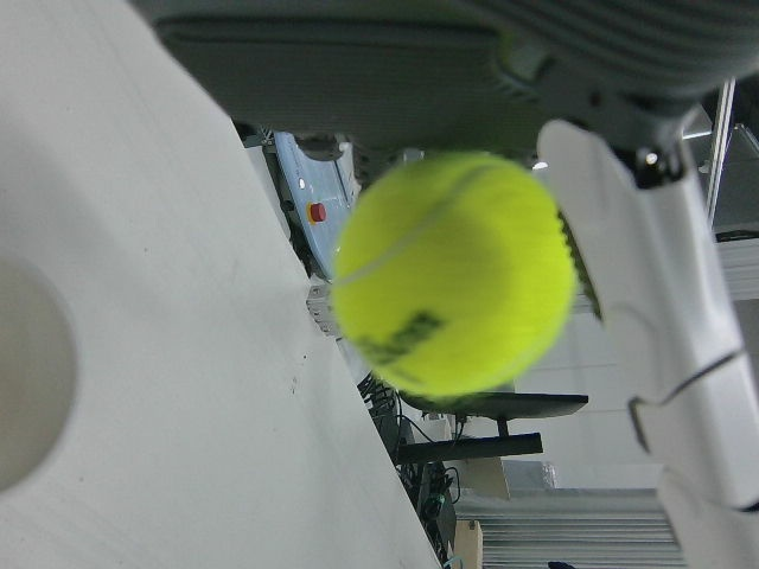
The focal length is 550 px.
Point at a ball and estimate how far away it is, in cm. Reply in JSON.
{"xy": [451, 274], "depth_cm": 18.4}
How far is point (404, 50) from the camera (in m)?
0.091
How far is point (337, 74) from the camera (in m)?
0.097
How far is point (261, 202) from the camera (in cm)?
60.3
